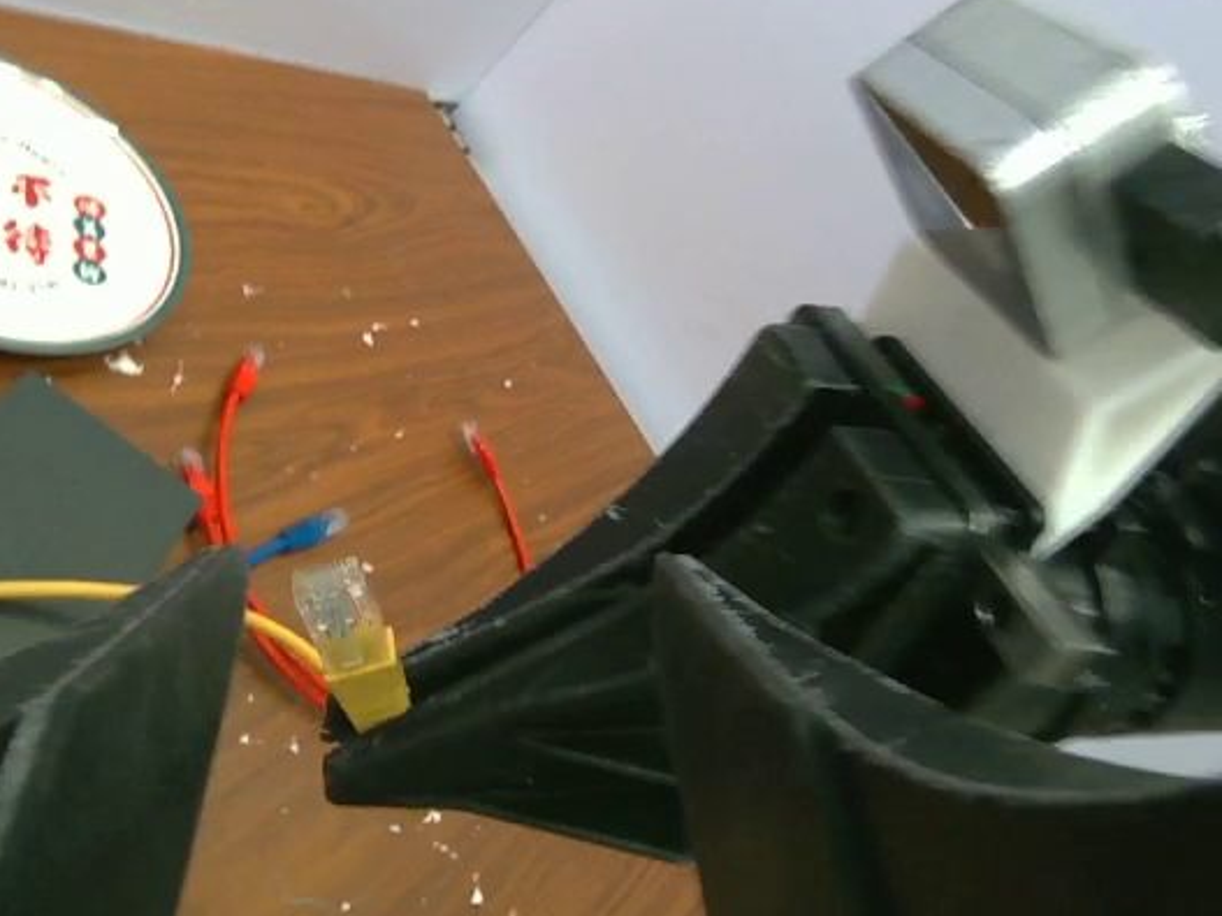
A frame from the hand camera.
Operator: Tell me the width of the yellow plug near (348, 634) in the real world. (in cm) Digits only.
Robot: 1.3
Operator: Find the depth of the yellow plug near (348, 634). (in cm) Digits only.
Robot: 15.9
